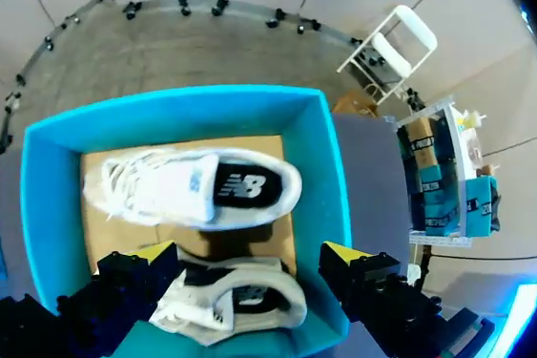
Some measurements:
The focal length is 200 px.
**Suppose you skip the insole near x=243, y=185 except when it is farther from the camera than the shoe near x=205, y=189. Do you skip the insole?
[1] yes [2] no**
2

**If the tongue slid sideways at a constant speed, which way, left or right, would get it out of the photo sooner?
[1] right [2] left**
2

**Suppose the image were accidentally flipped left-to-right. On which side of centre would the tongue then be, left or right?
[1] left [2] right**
2

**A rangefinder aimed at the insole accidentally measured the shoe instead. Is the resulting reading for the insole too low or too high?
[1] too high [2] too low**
2

